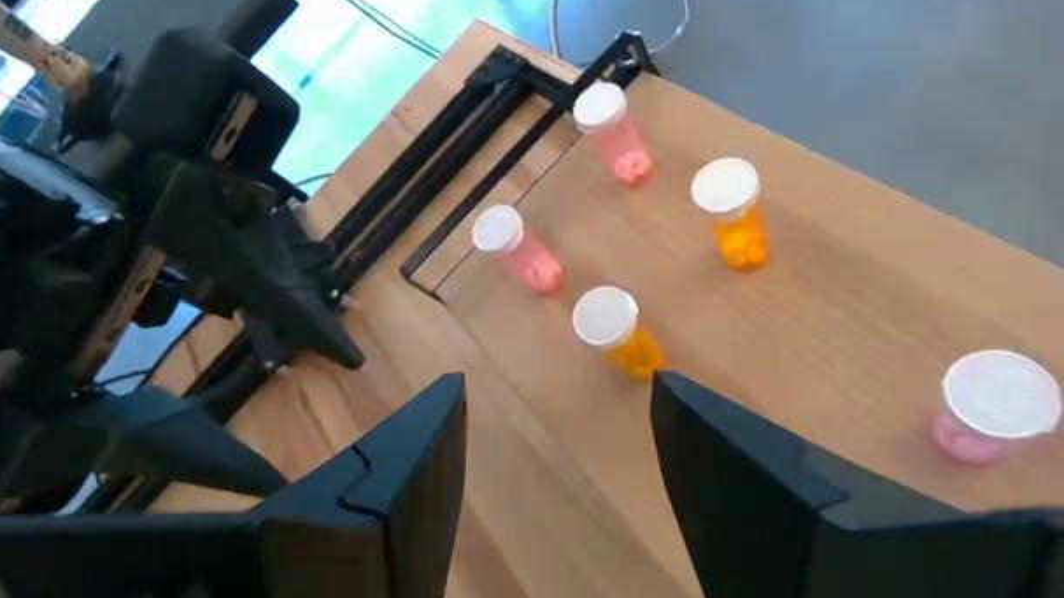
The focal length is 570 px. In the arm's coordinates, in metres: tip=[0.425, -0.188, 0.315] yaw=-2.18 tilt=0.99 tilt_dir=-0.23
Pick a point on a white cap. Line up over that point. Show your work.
White cap: pixel (1000, 386)
Going straight down, the gripper lands at: (739, 522)
Error right in the picture ≈ 0.088 m
Error up in the picture ≈ 0.022 m
Picture right, in the arm's axes = (cos(yaw), sin(yaw)) = (cos(-2.18), sin(-2.18)) = (-0.572, -0.820)
Picture up, in the arm's axes = (-sin(yaw), cos(yaw)) = (0.820, -0.572)
Move = error right * picture right + error up * picture up = 0.088 * (-0.572, -0.820) + 0.022 * (0.820, -0.572) = (-0.032, -0.085) m
Target = tip + move = (0.425, -0.188) + (-0.032, -0.085) = (0.393, -0.273) m
Length of the move = sqrt((-0.032)^2 + (-0.085)^2) = 0.091 m
Lined up to begin with (within 0.02 m)? 0.091 >= 0.02, so no
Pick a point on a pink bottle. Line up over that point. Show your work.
Pink bottle: pixel (500, 237)
Going straight down, the gripper lands at: (739, 522)
Error right in the picture ≈ -0.076 m
Error up in the picture ≈ 0.128 m
Picture right, in the arm's axes = (cos(yaw), sin(yaw)) = (cos(-2.18), sin(-2.18)) = (-0.572, -0.820)
Picture up, in the arm's axes = (-sin(yaw), cos(yaw)) = (0.820, -0.572)
Move = error right * picture right + error up * picture up = -0.076 * (-0.572, -0.820) + 0.128 * (0.820, -0.572) = (0.148, -0.011) m
Target = tip + move = (0.425, -0.188) + (0.148, -0.011) = (0.573, -0.199) m
Length of the move = sqrt(0.148^2 + (-0.011)^2) = 0.148 m
Lined up to begin with (within 0.02 m)? 0.148 >= 0.02, so no
